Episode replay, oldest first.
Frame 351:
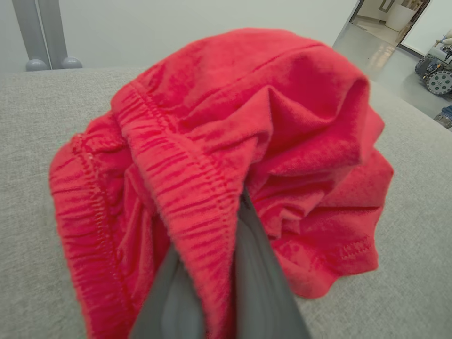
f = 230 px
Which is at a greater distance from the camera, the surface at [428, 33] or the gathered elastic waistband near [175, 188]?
the surface at [428, 33]
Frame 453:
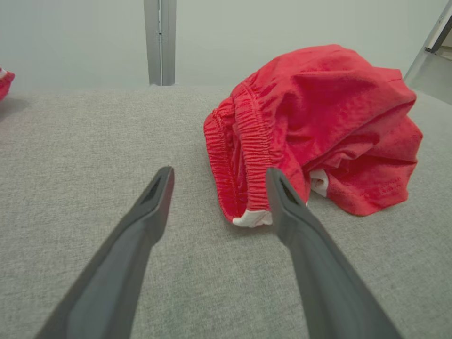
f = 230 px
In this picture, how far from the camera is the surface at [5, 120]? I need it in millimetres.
approximately 225 millimetres
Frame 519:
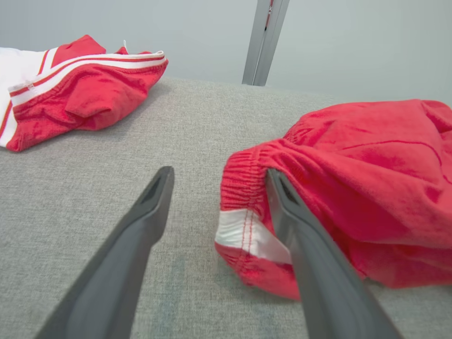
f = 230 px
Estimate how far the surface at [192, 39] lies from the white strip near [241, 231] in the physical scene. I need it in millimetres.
approximately 613 millimetres
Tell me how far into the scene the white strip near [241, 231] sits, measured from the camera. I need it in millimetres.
approximately 115 millimetres
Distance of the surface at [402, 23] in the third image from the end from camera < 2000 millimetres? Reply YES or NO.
NO
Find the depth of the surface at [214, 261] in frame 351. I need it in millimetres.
approximately 62 millimetres
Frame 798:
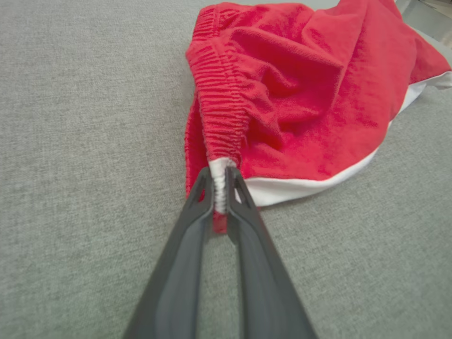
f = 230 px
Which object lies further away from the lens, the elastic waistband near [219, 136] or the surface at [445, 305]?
the surface at [445, 305]
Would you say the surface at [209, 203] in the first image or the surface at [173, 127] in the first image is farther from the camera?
the surface at [173, 127] in the first image
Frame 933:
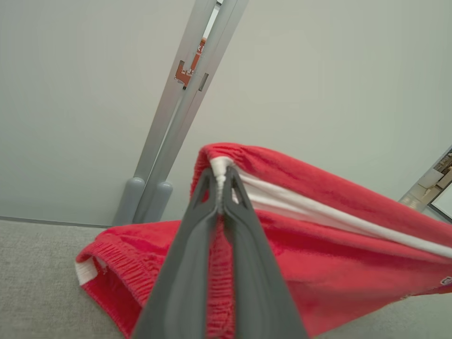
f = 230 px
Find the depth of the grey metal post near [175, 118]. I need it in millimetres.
approximately 450 millimetres
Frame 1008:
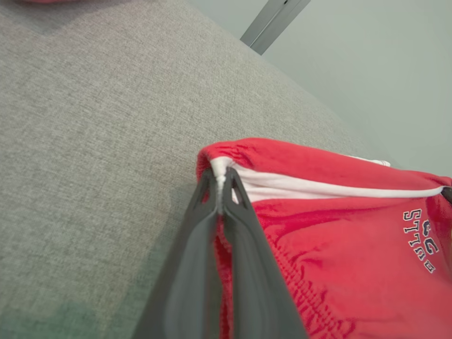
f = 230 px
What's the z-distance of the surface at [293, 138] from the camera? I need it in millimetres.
approximately 225 millimetres
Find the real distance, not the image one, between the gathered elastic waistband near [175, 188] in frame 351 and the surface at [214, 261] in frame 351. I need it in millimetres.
approximately 23 millimetres
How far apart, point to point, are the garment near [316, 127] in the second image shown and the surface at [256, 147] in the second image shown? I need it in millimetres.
approximately 44 millimetres
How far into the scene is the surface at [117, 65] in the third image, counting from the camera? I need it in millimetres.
approximately 225 millimetres
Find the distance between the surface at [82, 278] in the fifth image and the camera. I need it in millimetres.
approximately 172 millimetres
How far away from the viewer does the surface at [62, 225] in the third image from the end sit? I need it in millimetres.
approximately 98 millimetres
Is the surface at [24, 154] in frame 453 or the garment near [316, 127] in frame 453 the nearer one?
the garment near [316, 127] in frame 453
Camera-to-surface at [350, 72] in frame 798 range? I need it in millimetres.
approximately 158 millimetres
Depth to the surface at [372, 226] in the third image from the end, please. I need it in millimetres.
approximately 141 millimetres
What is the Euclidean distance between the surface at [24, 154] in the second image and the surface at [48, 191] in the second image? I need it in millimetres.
approximately 58 millimetres
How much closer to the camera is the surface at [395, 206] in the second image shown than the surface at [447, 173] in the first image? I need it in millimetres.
86 millimetres
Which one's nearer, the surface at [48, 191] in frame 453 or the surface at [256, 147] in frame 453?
the surface at [256, 147] in frame 453
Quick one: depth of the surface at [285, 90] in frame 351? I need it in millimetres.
approximately 89 millimetres
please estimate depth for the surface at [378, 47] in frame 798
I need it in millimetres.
approximately 166 millimetres
